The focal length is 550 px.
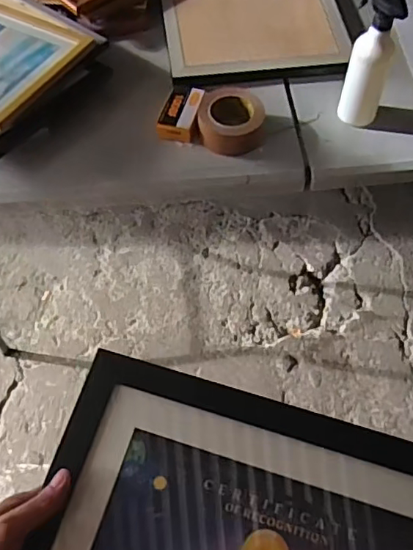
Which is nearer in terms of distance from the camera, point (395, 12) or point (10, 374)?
point (395, 12)

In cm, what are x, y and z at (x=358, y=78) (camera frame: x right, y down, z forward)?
(25.8, -33.2, 95.2)

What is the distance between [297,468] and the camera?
1.504 ft

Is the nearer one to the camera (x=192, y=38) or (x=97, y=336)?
(x=192, y=38)

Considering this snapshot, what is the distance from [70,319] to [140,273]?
0.819 ft

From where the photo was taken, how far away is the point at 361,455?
17.45 inches

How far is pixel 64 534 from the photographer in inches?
17.67

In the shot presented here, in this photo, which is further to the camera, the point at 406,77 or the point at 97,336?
the point at 97,336

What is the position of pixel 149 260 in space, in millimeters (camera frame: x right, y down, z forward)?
(-178, -43, 1728)

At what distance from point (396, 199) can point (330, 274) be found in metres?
0.358

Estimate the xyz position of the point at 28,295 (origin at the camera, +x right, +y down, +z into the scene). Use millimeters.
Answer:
(-531, 64, 1659)

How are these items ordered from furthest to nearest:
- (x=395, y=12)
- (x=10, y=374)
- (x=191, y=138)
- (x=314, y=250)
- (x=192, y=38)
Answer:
(x=314, y=250) > (x=10, y=374) > (x=192, y=38) > (x=191, y=138) > (x=395, y=12)

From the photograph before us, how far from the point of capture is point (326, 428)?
1.488 feet

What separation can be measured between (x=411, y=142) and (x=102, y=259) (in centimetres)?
102.0

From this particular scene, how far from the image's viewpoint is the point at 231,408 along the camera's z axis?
48.0 centimetres

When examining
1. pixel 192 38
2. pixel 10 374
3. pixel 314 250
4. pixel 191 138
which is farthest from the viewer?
pixel 314 250

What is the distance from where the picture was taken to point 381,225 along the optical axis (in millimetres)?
1801

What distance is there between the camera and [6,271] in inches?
67.10

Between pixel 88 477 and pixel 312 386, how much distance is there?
1107 millimetres

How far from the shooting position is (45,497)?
0.433 meters

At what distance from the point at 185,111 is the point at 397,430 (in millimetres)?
996

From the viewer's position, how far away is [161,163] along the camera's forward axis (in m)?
1.034

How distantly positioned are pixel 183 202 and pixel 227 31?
2.500 feet
